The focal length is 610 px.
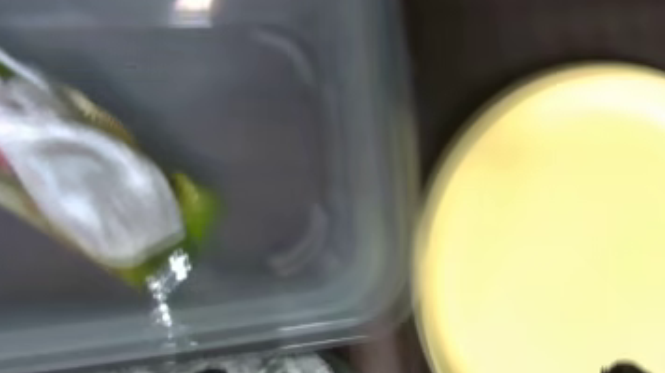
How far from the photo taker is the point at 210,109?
10.32 inches

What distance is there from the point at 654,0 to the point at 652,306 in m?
0.15

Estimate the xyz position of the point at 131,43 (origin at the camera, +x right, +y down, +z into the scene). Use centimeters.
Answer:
(-8.1, -5.9, 26.2)

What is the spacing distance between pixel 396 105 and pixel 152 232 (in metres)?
0.11

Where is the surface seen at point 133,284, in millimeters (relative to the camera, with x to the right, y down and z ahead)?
(-73, 36, 237)

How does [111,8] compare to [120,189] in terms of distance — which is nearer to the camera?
[120,189]

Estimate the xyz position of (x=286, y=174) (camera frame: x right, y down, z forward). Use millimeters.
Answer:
(-18, -5, 261)

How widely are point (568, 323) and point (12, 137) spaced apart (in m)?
0.23

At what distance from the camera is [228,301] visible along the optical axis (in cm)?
25.4

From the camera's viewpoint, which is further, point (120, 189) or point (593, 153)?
point (593, 153)

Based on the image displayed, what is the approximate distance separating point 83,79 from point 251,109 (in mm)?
67

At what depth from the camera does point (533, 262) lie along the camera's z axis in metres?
0.26

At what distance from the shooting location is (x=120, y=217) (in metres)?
0.22

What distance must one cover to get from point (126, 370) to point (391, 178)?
130 mm

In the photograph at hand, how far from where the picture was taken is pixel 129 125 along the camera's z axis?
0.852 feet

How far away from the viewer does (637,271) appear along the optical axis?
0.27m

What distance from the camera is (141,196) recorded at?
0.738ft

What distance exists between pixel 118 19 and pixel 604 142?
218mm

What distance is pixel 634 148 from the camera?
26.9 cm

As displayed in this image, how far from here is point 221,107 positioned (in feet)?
0.86
